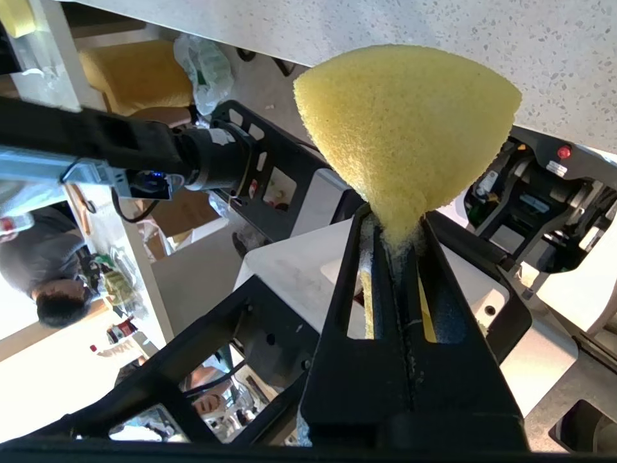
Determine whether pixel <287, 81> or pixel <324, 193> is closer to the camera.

pixel <324, 193>

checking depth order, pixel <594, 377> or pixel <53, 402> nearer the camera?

pixel <594, 377>

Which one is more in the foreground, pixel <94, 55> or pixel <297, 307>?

pixel <297, 307>

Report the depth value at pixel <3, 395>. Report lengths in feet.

~10.8ft

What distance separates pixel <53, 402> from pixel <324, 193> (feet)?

~12.0ft

